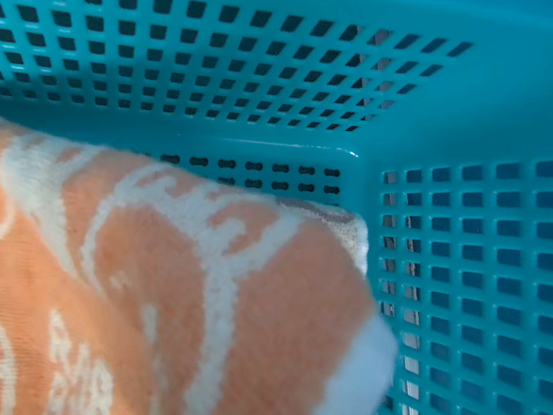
### Checking: how far is the spot at (433, 369) from my camera right now (cm)?
20.5cm

### Is the spot at (526, 269) more distant from the camera than 30cm? Reply YES or NO.
NO

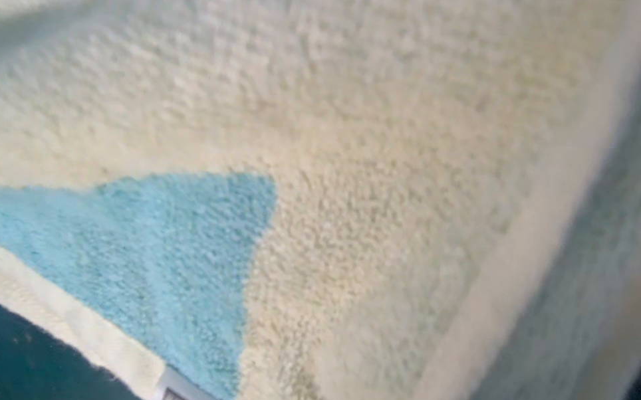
### Checking: how far is the spot at (309, 142) from my camera right now (cm)?
6.4cm

### Is the spot at (199, 377) more distant from the camera than 8cm? Reply YES or NO.
YES

